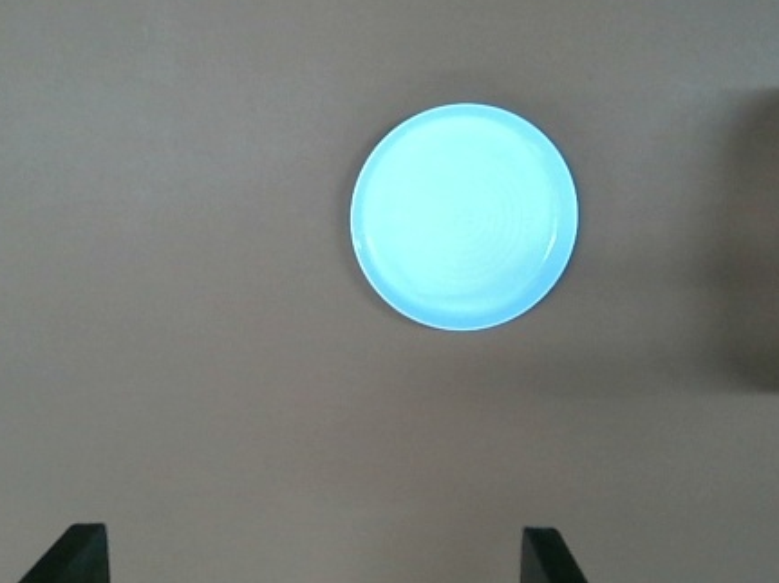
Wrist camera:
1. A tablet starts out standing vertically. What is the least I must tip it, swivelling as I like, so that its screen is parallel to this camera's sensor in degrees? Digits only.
81
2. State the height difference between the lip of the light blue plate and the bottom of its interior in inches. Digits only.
0.4
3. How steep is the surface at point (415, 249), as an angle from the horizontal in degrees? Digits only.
1
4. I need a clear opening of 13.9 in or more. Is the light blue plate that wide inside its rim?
no
